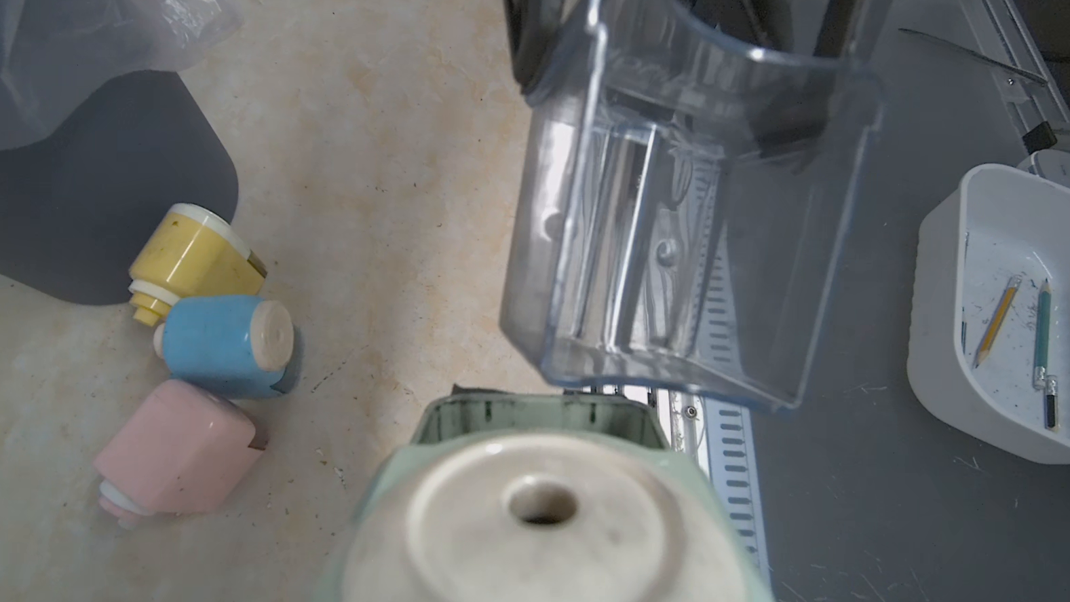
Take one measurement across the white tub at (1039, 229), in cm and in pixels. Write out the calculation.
Real size ≈ 24.5 cm
Edge pixels: (1029, 459), (1051, 182)
Apparent size = sqrt((1051 - 1029)^2 + (459 - 182)^2) = 278 px
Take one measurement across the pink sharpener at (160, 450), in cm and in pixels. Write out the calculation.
Real size ≈ 8.0 cm
Edge pixels: (127, 422), (221, 502)
Apparent size = sqrt((221 - 127)^2 + (502 - 422)^2) = 123 px
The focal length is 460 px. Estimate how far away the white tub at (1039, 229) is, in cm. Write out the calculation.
Depth = focal length * real size / apparent size = 460 * 24.5 / 278 = 40.5 cm
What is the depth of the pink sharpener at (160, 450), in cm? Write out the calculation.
Depth = focal length * real size / apparent size = 460 * 8.0 / 123 = 29.9 cm
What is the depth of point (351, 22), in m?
0.54
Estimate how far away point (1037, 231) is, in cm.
44.8
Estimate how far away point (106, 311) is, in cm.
38.4
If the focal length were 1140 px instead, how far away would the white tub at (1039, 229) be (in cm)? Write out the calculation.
Depth = focal length * real size / apparent size = 1140 * 24.5 / 278 = 100.5 cm
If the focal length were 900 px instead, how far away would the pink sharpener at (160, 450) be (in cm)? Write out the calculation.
Depth = focal length * real size / apparent size = 900 * 8.0 / 123 = 58.5 cm
